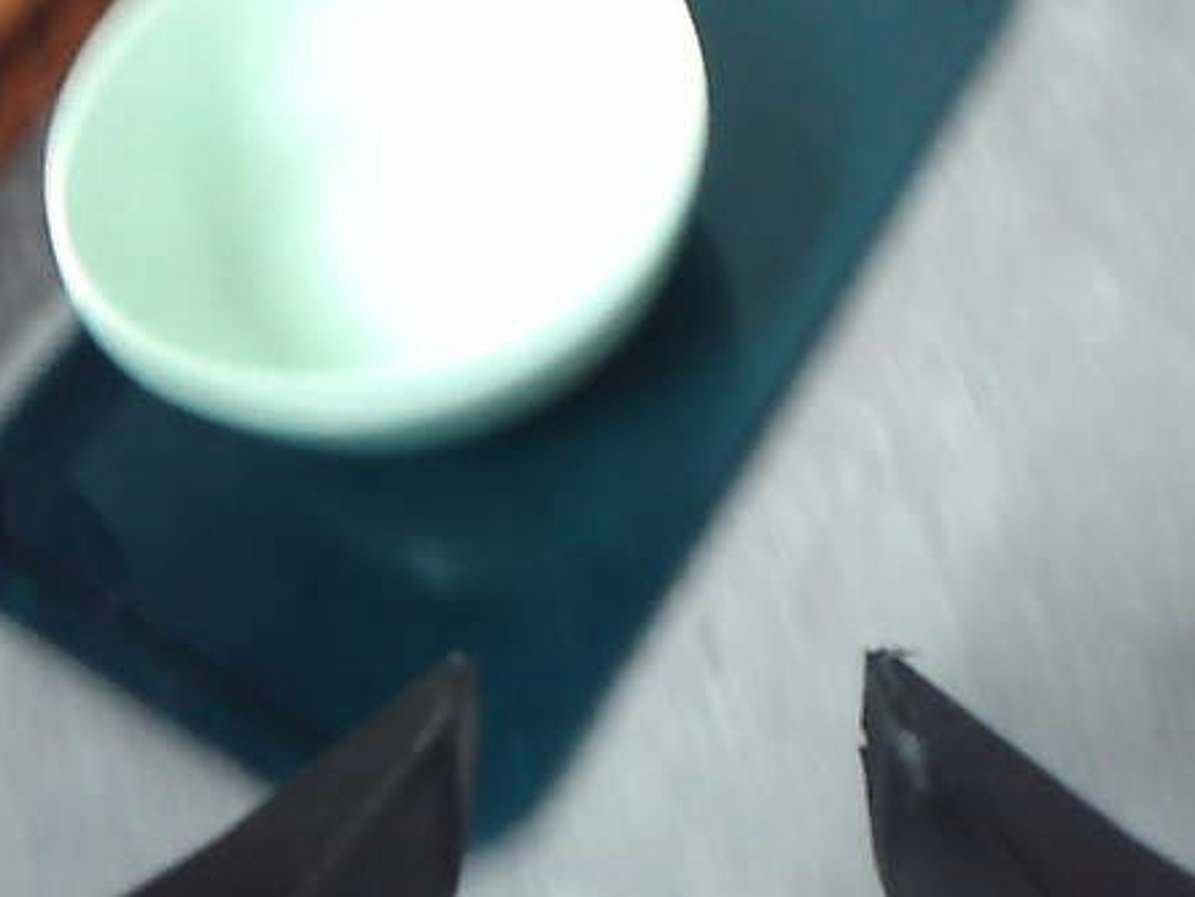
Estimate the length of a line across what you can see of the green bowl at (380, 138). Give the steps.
True span ≈ 13.4 cm
Opposite edges: (47, 152), (703, 152)
Span in pixels = 703 - 47 = 656 px
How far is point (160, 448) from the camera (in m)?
0.287
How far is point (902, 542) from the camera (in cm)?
25.9
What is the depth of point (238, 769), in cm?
25.1
